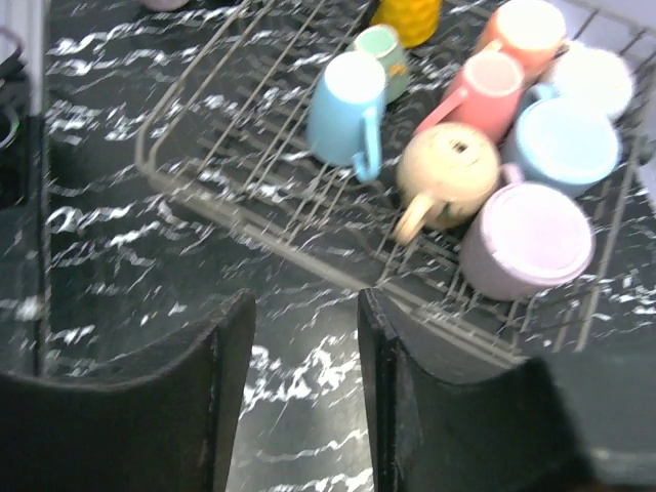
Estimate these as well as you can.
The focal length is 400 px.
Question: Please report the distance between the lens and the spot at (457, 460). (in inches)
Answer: 2.6 in

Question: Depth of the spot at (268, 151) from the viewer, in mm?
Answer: 479 mm

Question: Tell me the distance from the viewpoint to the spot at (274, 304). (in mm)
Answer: 426 mm

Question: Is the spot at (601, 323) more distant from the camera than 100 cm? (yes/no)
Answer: no

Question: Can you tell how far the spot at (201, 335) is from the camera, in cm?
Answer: 10.5 cm

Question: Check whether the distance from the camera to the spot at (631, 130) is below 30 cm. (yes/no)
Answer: no

